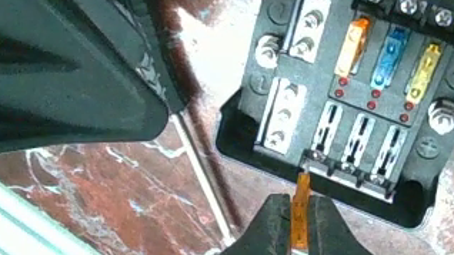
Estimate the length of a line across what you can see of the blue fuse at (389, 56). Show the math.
Actual size ≈ 2.1 cm
Edges: (378, 88), (400, 28)
Size in the image = √((400 − 378)² + (88 − 28)²) = 64 px
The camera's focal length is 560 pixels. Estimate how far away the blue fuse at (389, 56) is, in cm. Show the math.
Depth = focal length × actual size ÷ size in the image = 560 × 2.1 ÷ 64 = 18.4 cm
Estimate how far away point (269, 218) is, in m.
0.117
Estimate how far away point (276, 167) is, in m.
0.220
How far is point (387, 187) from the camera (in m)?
0.222
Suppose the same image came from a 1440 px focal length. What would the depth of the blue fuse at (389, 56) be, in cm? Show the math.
Depth = focal length × actual size ÷ size in the image = 1440 × 2.1 ÷ 64 = 47.2 cm
